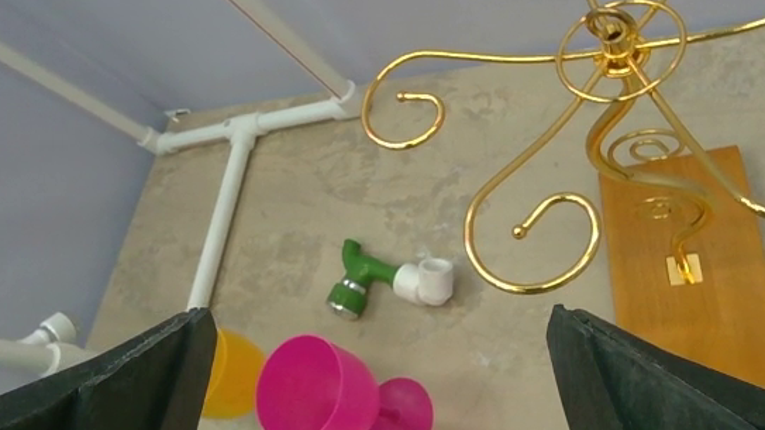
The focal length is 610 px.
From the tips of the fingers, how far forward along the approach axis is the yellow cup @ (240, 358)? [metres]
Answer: 0.181m
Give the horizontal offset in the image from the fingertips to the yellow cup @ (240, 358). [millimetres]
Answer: left 132mm
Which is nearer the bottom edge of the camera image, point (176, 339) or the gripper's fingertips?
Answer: point (176, 339)
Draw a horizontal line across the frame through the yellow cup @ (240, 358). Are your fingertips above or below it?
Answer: above
